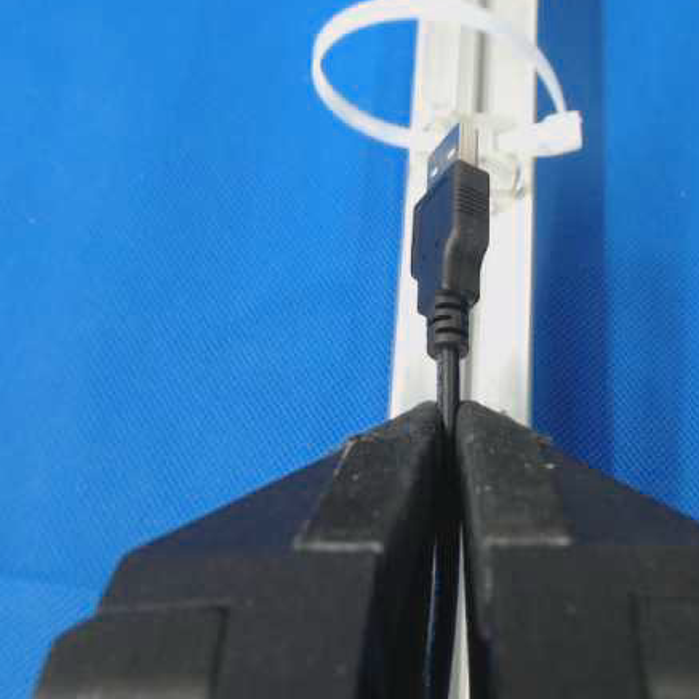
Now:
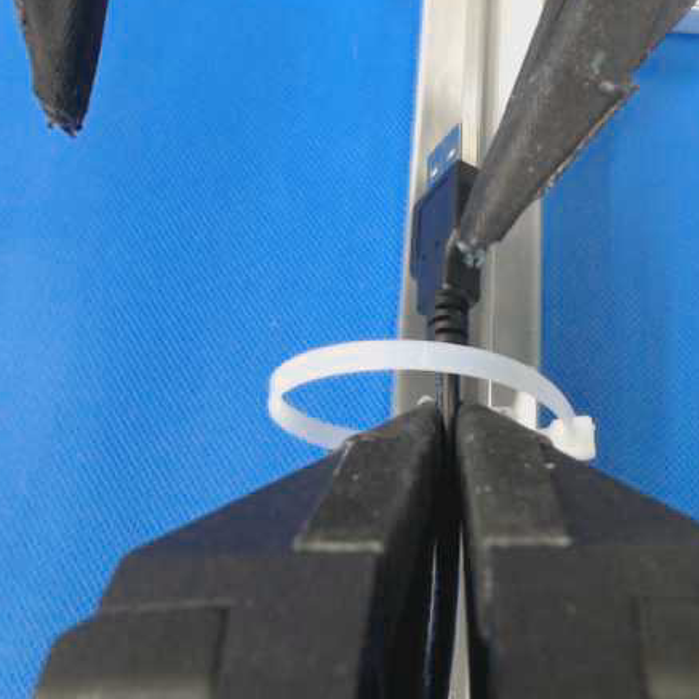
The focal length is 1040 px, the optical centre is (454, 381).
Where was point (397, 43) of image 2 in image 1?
out of view
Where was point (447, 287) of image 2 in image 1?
moved
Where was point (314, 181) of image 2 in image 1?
out of view
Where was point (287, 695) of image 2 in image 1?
on the gripper
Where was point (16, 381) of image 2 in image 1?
[89, 124]
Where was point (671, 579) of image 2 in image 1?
on the gripper
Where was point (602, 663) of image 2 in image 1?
on the gripper
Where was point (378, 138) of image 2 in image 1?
out of view
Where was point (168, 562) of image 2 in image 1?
on the gripper
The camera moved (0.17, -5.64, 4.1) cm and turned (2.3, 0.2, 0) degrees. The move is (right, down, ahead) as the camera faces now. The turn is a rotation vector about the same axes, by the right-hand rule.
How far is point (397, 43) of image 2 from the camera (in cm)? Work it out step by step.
Same point in image 1: out of view, so can't triangulate
Depth ≈ 28.5 cm
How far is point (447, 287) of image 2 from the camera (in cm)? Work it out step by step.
Same point in image 1: it moved, so can't triangulate
Depth ≈ 14.9 cm
